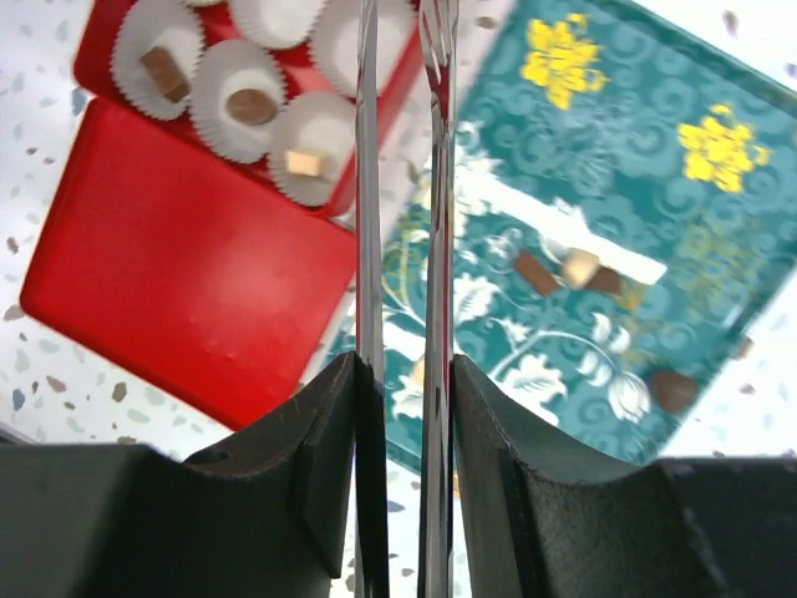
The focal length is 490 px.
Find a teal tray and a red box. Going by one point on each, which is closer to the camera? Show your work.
Teal tray: at (607, 123), depth ≈ 35.1 cm
Red box: at (176, 264), depth ≈ 40.8 cm
Depths: 35.1 < 40.8
Closer to the camera: teal tray
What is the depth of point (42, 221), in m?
0.414
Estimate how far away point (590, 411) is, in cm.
39.1
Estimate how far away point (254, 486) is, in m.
0.050
